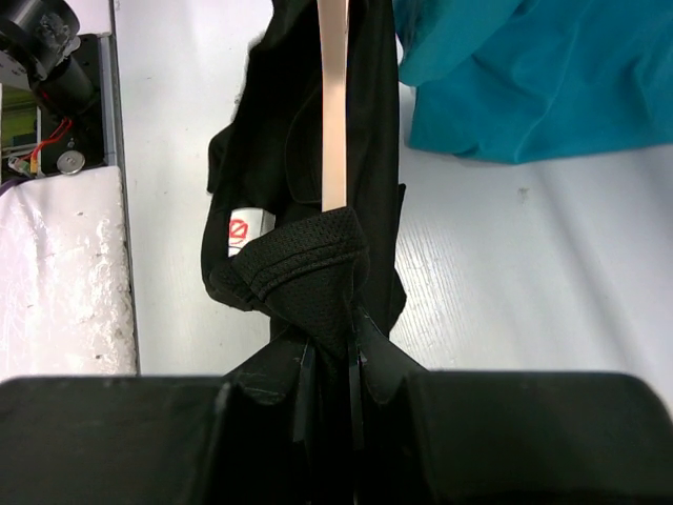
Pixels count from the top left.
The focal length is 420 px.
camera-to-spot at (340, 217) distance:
0.114 metres
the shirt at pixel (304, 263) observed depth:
0.108 metres
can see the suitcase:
No
